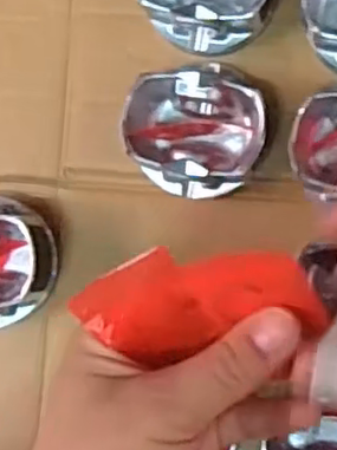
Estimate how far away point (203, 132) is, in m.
0.369
